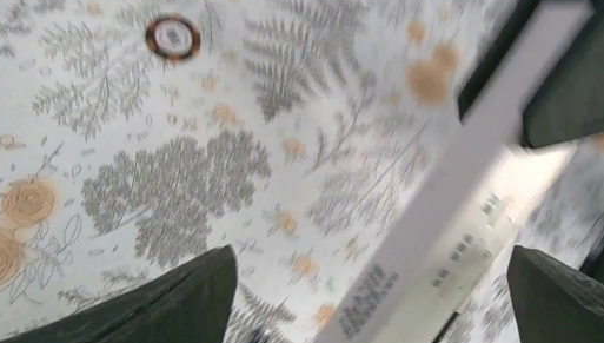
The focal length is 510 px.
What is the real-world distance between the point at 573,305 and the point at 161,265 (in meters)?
0.306

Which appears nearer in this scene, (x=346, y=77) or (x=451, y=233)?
(x=451, y=233)

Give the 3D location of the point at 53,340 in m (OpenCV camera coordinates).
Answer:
(-0.038, 0.026, 0.084)

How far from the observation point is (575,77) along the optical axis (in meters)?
0.132

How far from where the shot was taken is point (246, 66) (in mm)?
425

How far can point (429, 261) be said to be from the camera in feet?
0.480

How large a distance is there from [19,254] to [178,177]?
0.349 ft

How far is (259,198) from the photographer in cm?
39.2

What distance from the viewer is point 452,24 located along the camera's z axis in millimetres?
510

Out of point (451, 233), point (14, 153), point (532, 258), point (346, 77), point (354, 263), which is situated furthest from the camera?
point (346, 77)

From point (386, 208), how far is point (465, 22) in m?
0.231

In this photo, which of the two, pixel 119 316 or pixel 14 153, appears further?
pixel 14 153

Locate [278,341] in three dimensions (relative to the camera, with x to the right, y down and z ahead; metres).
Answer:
(-0.016, 0.121, 0.361)

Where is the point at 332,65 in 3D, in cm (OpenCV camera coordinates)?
(2.9, -9.2, 45.1)

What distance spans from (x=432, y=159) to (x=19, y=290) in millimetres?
323

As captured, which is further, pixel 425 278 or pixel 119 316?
pixel 425 278

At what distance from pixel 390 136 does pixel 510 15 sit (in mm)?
279

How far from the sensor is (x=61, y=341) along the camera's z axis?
0.274 ft

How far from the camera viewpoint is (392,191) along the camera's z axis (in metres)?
0.427

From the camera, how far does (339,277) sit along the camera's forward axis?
38.9cm

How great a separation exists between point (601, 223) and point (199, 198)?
0.399 meters

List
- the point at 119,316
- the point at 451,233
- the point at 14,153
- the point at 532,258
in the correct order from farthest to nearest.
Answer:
the point at 14,153 > the point at 451,233 > the point at 532,258 > the point at 119,316

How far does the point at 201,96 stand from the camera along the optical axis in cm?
40.6
